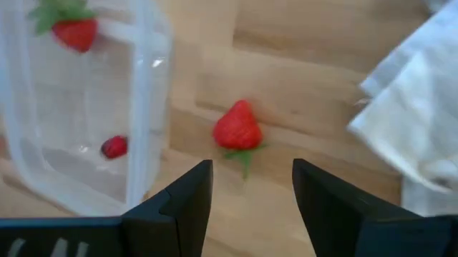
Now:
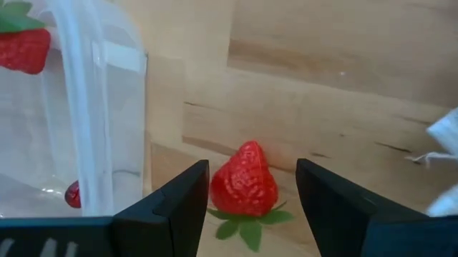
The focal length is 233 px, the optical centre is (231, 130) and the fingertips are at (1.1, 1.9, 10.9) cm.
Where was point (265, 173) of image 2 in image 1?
[251, 120]
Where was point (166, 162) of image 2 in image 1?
[182, 123]
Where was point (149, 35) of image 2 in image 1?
[175, 25]
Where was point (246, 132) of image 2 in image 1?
[243, 95]
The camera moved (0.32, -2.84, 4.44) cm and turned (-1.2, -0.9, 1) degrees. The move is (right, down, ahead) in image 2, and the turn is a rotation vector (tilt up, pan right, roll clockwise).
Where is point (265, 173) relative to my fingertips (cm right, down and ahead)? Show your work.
In image 1: (251, 120)
Lens distortion: small
Without the rotation = (251, 120) rotated by (1.2, 0.9, -1) degrees = (254, 115)
Parallax in y = 115 − 173 = -58 px
Pixels from centre = 115 − 130 = -15 px
Depth = (focal length × move down − pixels from centre × move ahead) / parallax = (233 × (-2.84) − (-15) × 4.44) / (-58) = (-661.72 − (-66.6)) / (-58) = -595.12 / (-58) = 10.3 cm
Right of the camera = (x − centre x) × depth / focal length = (265 − 231) × 10.3 / 233 = 1.5 cm
Down from the camera = (y − centre y) × depth / focal length = (173 − 130) × 10.3 / 233 = 1.9 cm
From the fingertips = (right, down, depth) − fingertips = (1.5, 1.9, 10.3) − (1.1, 1.9, 10.9) = (0.4, 0.0, -0.6) cm
Between the fingers? yes
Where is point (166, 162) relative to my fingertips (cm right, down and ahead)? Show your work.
In image 1: (182, 123)
Lens distortion: small
Without the rotation = (182, 123) rotated by (1.2, 0.9, -1) degrees = (186, 119)
Parallax in y = 119 − 162 = -43 px
Pixels from centre = 119 − 130 = -11 px
Depth = (focal length × move down − pixels from centre × move ahead) / parallax = (233 × (-2.84) − (-11) × 4.44) / (-43) = (-661.72 − (-48.84)) / (-43) = -612.88 / (-43) = 14.3 cm
Right of the camera = (x − centre x) × depth / focal length = (166 − 231) × 14.3 / 233 = -4.0 cm
Down from the camera = (y − centre y) × depth / focal length = (162 − 130) × 14.3 / 233 = 2.0 cm
From the fingertips = (right, down, depth) − fingertips = (-4.0, 2.0, 14.3) − (1.1, 1.9, 10.9) = (-5.1, 0.1, 3.4) cm
Between the fingers? no
